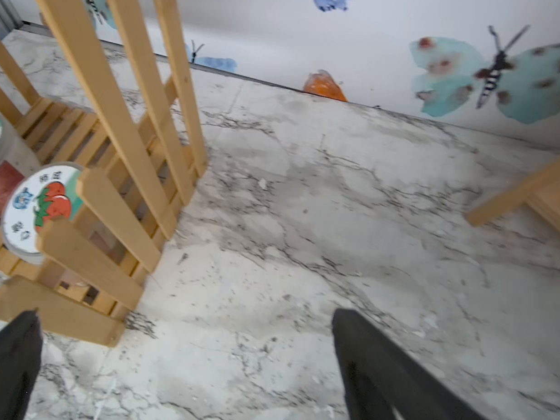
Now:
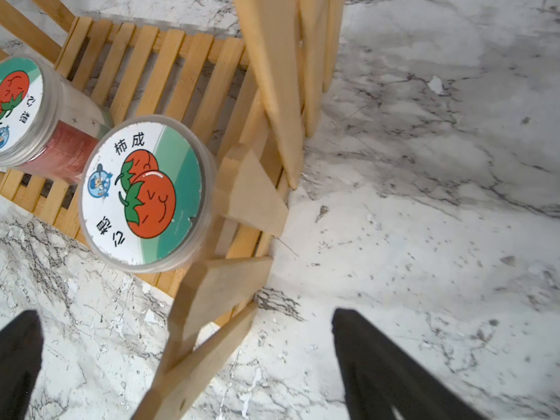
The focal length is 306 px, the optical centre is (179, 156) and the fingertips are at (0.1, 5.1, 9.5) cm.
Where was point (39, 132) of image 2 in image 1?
out of view
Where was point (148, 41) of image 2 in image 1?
[89, 123]
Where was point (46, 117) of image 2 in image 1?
out of view
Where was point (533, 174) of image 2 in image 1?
[305, 243]
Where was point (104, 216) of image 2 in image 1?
[19, 221]
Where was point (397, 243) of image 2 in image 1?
[226, 283]
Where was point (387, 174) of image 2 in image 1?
[227, 235]
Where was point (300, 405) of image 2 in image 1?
[140, 408]
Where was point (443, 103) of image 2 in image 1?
[264, 194]
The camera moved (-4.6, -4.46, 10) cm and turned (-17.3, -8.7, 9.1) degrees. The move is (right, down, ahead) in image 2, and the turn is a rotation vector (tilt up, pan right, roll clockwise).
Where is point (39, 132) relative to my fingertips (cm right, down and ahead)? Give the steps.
Match in image 1: out of view, so can't triangulate
Estimated depth ≈ 21.1 cm
Right of the camera = (x − centre x) × depth ÷ focal length = (39 − 179) × 21.1 ÷ 306 = -9.7 cm
Down from the camera = (y − centre y) × depth ÷ focal length = (132 − 156) × 21.1 ÷ 306 = -1.7 cm
Offset = (right, down, depth) − fingertips = (-9.7, -1.7, 21.1) − (0.1, 5.1, 9.5) = (-9.8, -6.8, 11.6) cm
If I closed now, would that point be between the fingertips? no
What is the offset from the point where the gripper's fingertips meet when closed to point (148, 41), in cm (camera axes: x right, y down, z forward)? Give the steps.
Match in image 1: (89, 123)
Lens distortion: small
Without the rotation = (89, 123) rotated by (17.3, 8.7, -9.1) degrees = (121, 39)
Parallax in x = 121 − 148 = -27 px
Pixels from centre = 121 − 179 = -58 px
Depth = (focal length × move right − pixels from centre × move ahead) ÷ parallax = (306 × (-4.6) − (-58) × 10) ÷ (-27) = (-1407.6 − (-580)) ÷ (-27) = -827.6 ÷ (-27) = 30.7 cm
Right of the camera ≈ -3.1 cm
Down from the camera ≈ -10.8 cm
Offset = (right, down, depth) − fingertips = (-3.1, -10.8, 30.7) − (0.1, 5.1, 9.5) = (-3.2, -15.9, 21.2) cm
If I closed now, would that point be between the fingertips? no
